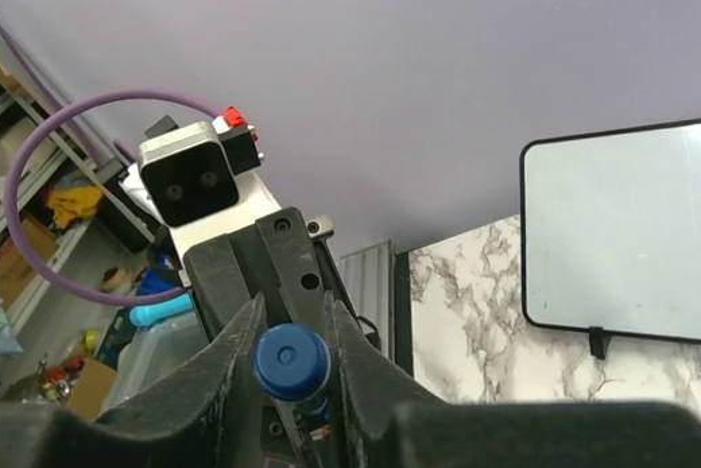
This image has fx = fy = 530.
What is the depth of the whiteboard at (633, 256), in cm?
53.3
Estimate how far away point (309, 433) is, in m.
0.173
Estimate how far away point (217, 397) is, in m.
0.079
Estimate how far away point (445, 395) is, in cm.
62.5
